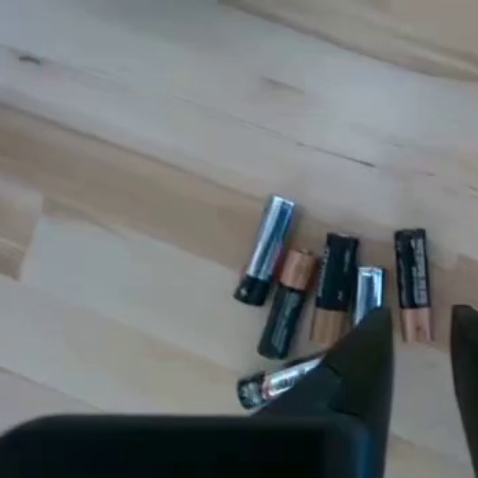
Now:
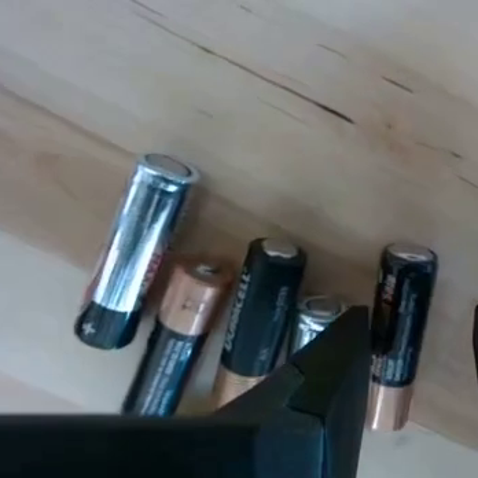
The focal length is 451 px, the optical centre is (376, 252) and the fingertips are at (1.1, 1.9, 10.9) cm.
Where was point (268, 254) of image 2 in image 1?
[339, 235]
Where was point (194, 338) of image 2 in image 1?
[300, 292]
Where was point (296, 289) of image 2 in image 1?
[354, 254]
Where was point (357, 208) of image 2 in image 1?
[383, 210]
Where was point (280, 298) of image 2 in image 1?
[346, 258]
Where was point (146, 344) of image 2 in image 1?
[273, 299]
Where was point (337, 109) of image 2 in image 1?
[367, 161]
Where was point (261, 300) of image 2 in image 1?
[337, 260]
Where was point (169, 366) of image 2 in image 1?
[287, 310]
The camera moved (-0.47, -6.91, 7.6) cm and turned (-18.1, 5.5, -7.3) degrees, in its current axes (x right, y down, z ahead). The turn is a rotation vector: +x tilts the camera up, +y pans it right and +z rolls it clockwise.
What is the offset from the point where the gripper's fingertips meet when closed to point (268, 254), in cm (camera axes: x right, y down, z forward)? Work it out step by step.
Match in image 1: (339, 235)
Lens distortion: small
Corrected for the turn = (339, 235) rotated by (18.1, -5.5, 7.3) degrees = (303, 77)
Parallax in y = 77 - 254 = -177 px
Pixels from centre = 77 - 252 = -175 px
Depth = (focal length * move down - pixels from centre * move ahead) / parallax = (451 * (-6.91) - (-175) * 7.6) / (-177) = (-3116.41 - (-1330)) / (-177) = -1786.41 / (-177) = 10.1 cm
Right of the camera = (x - centre x) * depth / focal length = (268 - 376) * 10.1 / 451 = -2.4 cm
Down from the camera = (y - centre y) * depth / focal length = (254 - 252) * 10.1 / 451 = 0.0 cm
Offset = (right, down, depth) - fingertips = (-2.4, 0.0, 10.1) - (1.1, 1.9, 10.9) = (-3.5, -1.9, -0.8) cm
Between the fingers? no
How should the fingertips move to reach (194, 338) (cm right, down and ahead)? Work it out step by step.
Match in image 1: (300, 292)
Lens distortion: small
Corrected for the turn = (300, 292) rotated by (18.1, -5.5, 7.3) degrees = (256, 134)
Parallax in y = 134 - 338 = -204 px
Pixels from centre = 134 - 252 = -118 px
Depth = (focal length * move down - pixels from centre * move ahead) / parallax = (451 * (-6.91) - (-118) * 7.6) / (-204) = (-3116.41 - (-896.8)) / (-204) = -2219.61 / (-204) = 10.9 cm
Right of the camera = (x - centre x) * depth / focal length = (194 - 376) * 10.9 / 451 = -4.4 cm
Down from the camera = (y - centre y) * depth / focal length = (338 - 252) * 10.9 / 451 = 2.1 cm
Offset = (right, down, depth) - fingertips = (-4.4, 2.1, 10.9) - (1.1, 1.9, 10.9) = (-5.5, 0.2, 0.0) cm
Between the fingers? no
